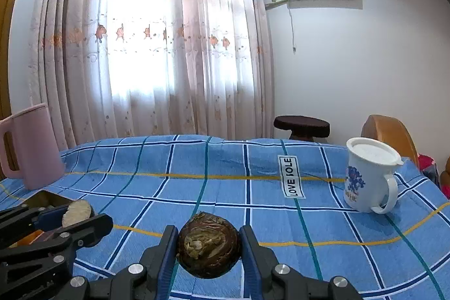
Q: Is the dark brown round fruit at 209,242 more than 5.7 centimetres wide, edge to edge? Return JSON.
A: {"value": false}
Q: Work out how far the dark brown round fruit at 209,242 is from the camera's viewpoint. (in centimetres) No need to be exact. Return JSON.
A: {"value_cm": 10}
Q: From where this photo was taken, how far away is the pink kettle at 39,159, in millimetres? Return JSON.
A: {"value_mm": 378}
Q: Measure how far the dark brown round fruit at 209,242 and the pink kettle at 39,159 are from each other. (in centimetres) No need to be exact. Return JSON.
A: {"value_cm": 52}
